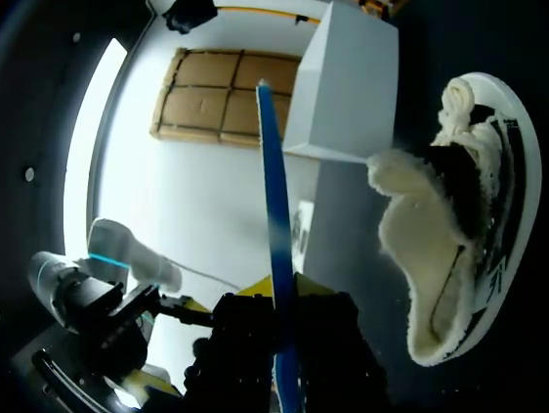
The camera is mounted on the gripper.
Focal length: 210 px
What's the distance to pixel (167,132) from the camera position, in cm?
The camera is 133.9 centimeters from pixel (167,132).
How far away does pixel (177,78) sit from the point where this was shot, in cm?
It's 130.0 centimeters away.
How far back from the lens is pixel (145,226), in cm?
149.9 centimeters or so.
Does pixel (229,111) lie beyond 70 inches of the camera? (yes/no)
no
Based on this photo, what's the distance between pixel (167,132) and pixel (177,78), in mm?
Around 468 millimeters, point to point.
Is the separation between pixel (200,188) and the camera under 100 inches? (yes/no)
yes
